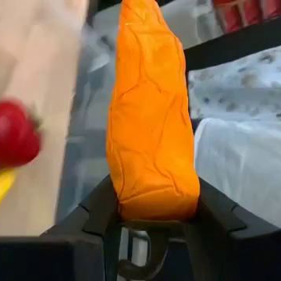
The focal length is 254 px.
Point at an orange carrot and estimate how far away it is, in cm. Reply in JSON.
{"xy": [150, 117], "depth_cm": 8.6}
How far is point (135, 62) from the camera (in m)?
0.093
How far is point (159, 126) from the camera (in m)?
0.086
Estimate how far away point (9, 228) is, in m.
0.293
